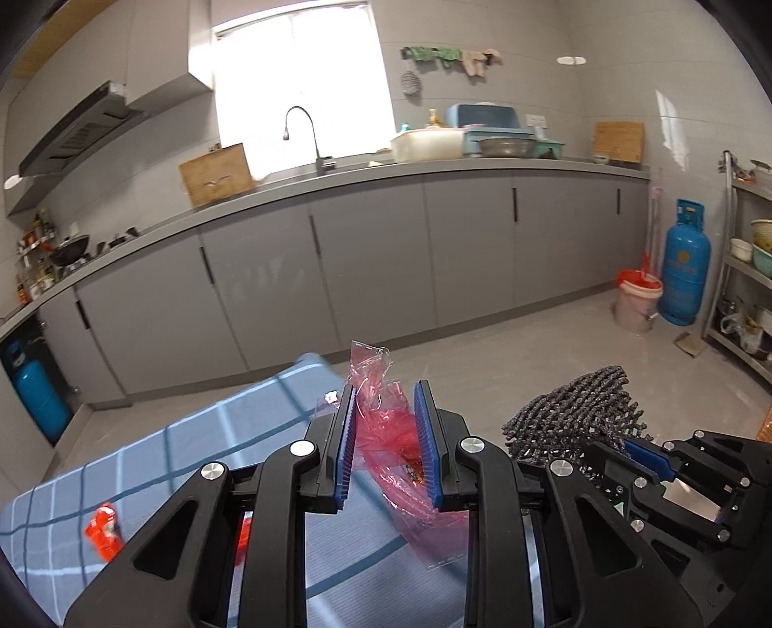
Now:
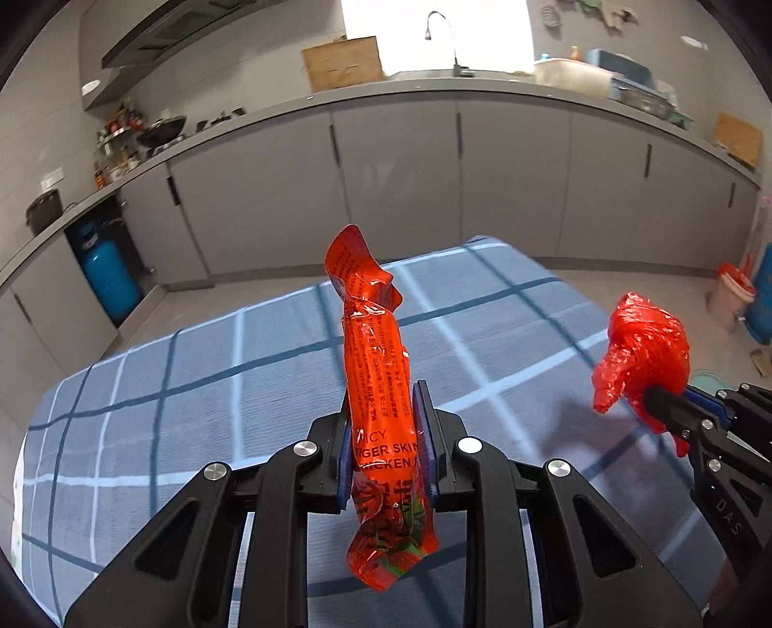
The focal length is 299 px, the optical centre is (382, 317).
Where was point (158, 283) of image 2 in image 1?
[83, 403]
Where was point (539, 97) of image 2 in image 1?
[388, 179]
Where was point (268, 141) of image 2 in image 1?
[152, 267]
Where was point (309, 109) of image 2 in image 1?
[182, 233]
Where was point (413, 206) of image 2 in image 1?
[287, 313]
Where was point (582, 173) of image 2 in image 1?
[446, 241]
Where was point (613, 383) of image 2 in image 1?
moved
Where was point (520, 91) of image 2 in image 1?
[369, 177]
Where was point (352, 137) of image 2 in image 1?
[221, 256]
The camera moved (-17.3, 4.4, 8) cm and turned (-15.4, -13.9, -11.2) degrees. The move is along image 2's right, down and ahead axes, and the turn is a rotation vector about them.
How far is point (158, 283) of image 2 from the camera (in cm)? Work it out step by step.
In image 1: (83, 403)
Lens distortion: too large to triangulate
Depth by eye ≈ 143.0 cm
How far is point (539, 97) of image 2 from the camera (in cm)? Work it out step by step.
In image 1: (388, 179)
Lens distortion: too large to triangulate
Depth by eye ≈ 69.6 cm
